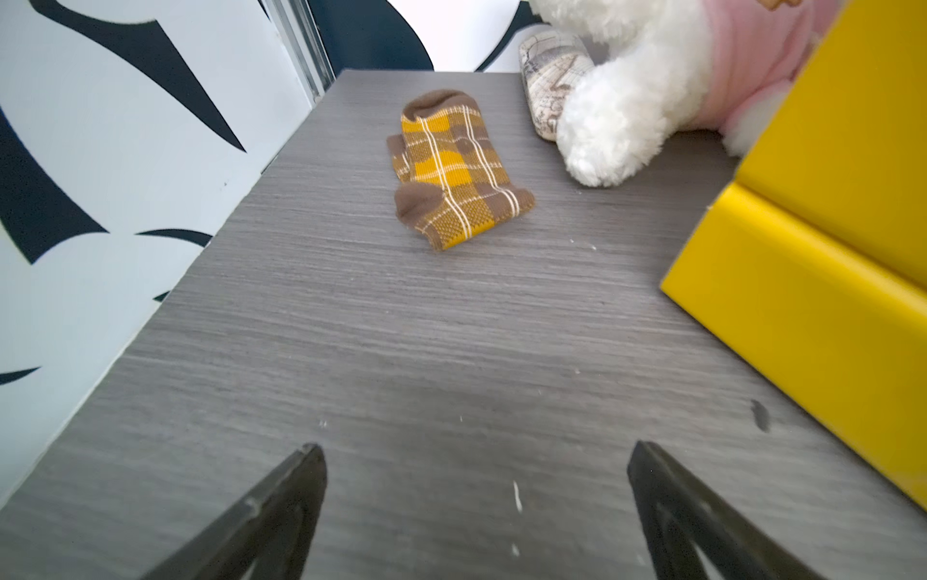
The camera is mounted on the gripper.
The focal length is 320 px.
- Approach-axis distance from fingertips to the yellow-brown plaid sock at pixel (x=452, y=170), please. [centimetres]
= 18.9
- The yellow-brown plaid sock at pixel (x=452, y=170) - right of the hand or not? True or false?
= False
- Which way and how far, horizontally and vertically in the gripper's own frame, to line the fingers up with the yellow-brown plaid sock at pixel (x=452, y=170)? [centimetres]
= left 1.4 / up 4.7
